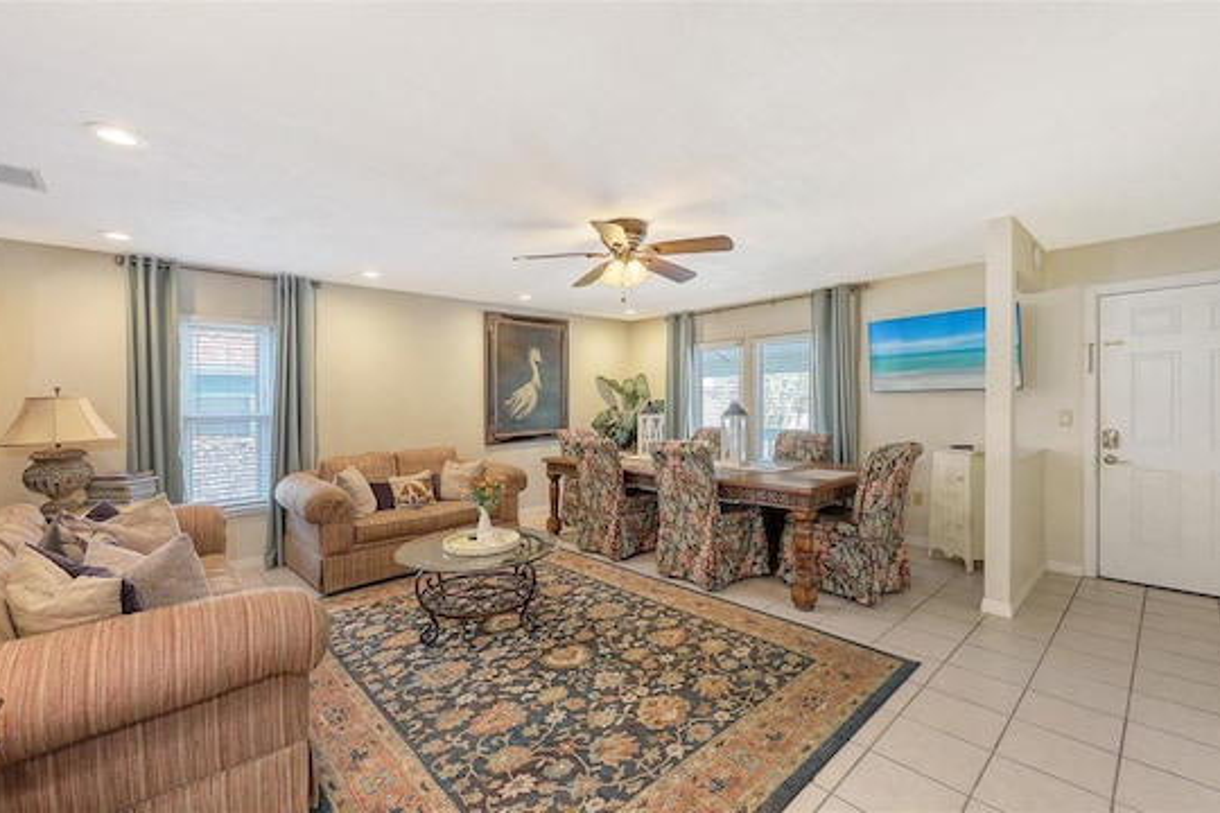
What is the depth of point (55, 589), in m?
1.62
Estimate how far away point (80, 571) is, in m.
1.81
